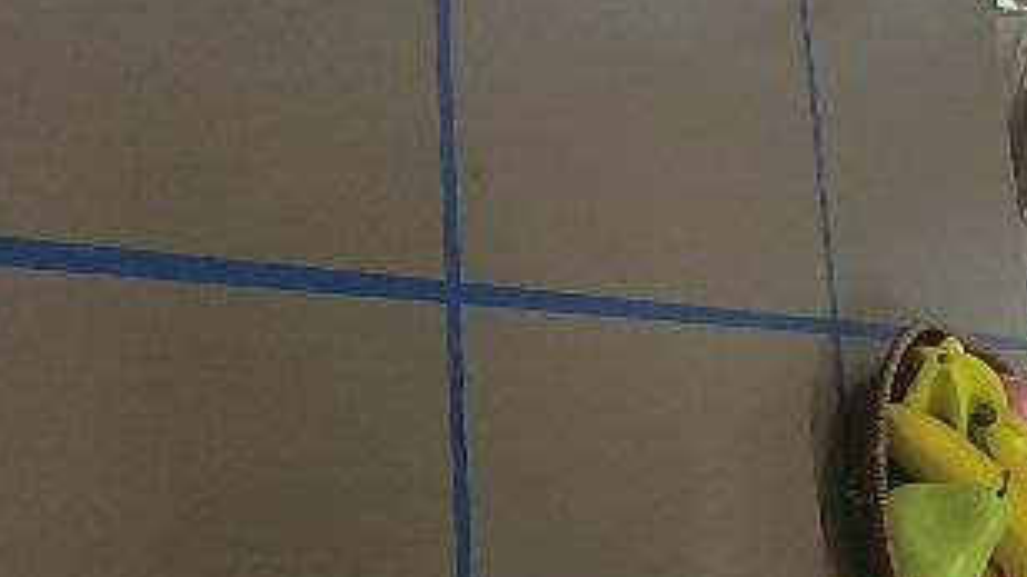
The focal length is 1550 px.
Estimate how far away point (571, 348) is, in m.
0.764
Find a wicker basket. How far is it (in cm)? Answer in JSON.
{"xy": [868, 485], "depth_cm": 95.5}
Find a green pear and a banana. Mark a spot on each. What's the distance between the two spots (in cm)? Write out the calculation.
Green pear: pixel (951, 525), depth ≈ 93.7 cm
Banana: pixel (1008, 441), depth ≈ 99.8 cm
Offset across the image ≈ 6.4 cm
Depth offset = 99.8 − 93.7 = 6.1 cm
Straight-line distance = √(offset across the image² + depth offset²) = √(6.4² + 6.1²) = 8.8 cm
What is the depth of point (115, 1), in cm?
56.6
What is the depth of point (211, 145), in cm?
59.3
